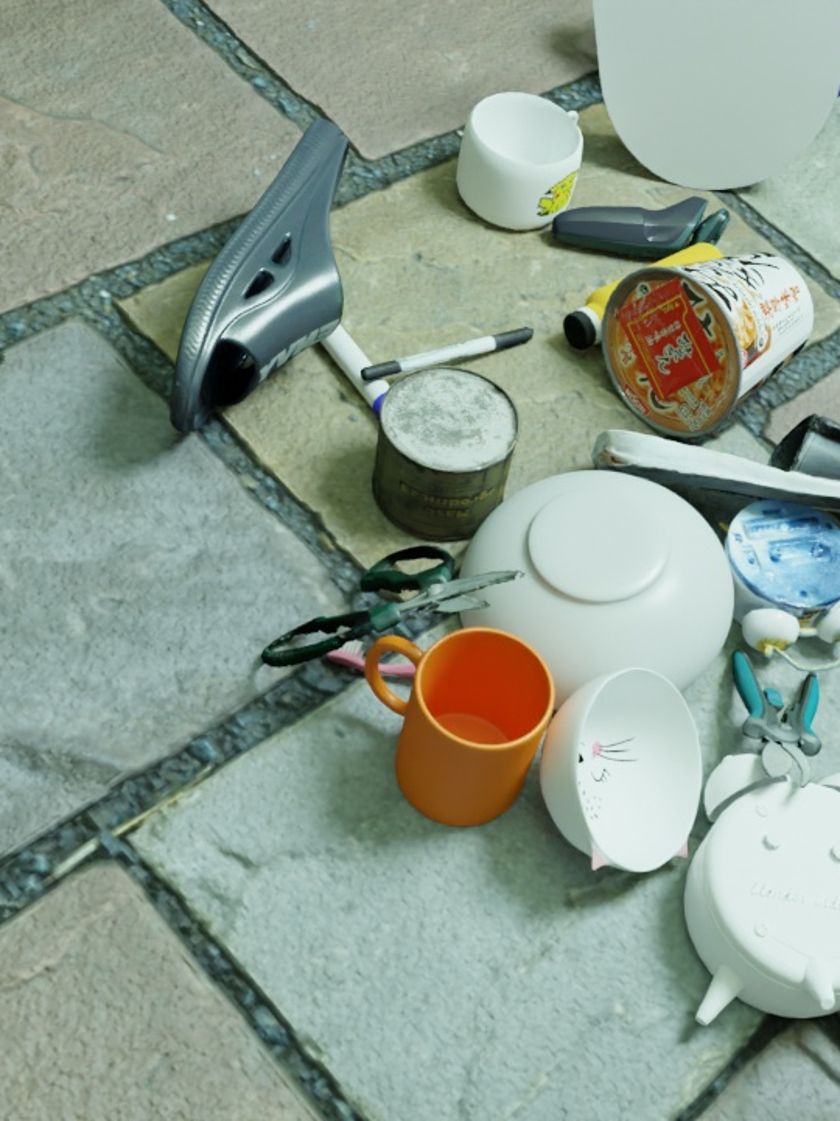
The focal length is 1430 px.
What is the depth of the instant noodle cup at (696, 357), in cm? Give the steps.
Endpoints: (602, 330), (813, 330)
Real span ≈ 15.3 cm
Apparent span = 813 − 602 = 211 px
Depth = focal length × real span / apparent span = 1430 × 15.3 / 211 = 103.7 cm
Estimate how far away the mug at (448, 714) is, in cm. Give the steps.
Endpoints: (461, 628), (461, 826)
Real span ≈ 11.3 cm
Apparent span = 826 − 628 = 198 px
Depth = focal length × real span / apparent span = 1430 × 11.3 / 198 = 81.6 cm
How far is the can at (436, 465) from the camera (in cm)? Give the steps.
Endpoints: (445, 367), (445, 542)
Real span ≈ 11.4 cm
Apparent span = 542 − 367 = 175 px
Depth = focal length × real span / apparent span = 1430 × 11.4 / 175 = 93.2 cm
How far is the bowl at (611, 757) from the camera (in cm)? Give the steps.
Endpoints: (628, 668), (630, 872)
Real span ≈ 11.8 cm
Apparent span = √((630 − 628)² + (872 − 668)²) = 204 px
Depth = focal length × real span / apparent span = 1430 × 11.8 / 204 = 82.7 cm
